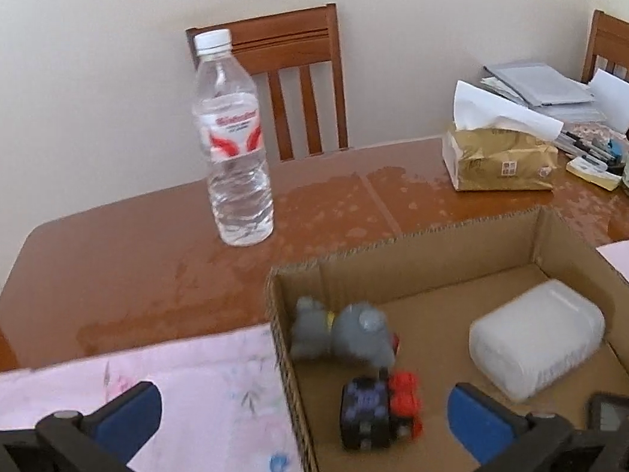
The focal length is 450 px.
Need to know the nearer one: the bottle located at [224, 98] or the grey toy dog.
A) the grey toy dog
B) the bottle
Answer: A
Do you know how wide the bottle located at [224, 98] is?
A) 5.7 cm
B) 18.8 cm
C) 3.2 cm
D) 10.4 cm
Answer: A
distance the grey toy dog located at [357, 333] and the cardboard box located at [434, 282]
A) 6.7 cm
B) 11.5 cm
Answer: B
